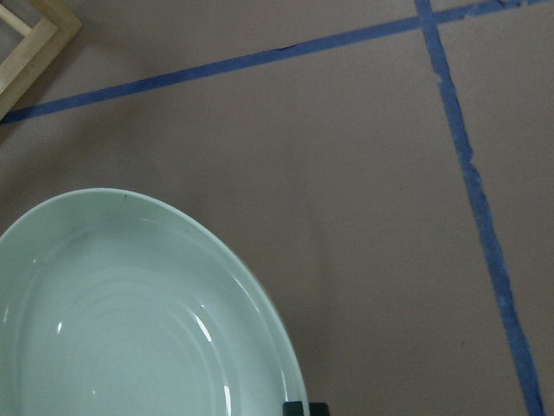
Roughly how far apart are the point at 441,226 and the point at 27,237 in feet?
0.754

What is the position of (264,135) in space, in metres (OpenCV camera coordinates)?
(-0.009, -0.051, 0.273)

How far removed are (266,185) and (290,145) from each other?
1.23 inches

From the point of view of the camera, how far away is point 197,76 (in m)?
0.291

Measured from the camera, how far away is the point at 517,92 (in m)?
0.250

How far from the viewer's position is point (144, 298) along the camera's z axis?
0.197 m

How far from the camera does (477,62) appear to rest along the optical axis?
0.846 ft

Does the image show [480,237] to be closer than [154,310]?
No

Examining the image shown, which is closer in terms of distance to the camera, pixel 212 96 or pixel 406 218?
pixel 406 218

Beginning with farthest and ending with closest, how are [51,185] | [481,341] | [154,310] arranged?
[51,185] → [481,341] → [154,310]

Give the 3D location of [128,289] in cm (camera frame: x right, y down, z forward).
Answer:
(-7.3, 3.9, 19.9)

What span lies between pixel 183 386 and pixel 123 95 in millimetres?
213

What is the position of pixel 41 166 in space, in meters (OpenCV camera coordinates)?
(-0.175, -0.032, 0.298)

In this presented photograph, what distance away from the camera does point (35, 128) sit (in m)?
0.307

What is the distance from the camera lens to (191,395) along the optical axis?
0.186 meters

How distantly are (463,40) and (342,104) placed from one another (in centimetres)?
8.8

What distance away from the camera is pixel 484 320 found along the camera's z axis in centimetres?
23.1

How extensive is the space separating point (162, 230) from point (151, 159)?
10.0cm

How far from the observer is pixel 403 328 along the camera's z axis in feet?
0.782

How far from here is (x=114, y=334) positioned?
0.199 metres

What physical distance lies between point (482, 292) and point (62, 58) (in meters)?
0.342

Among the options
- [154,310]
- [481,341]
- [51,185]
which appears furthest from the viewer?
[51,185]
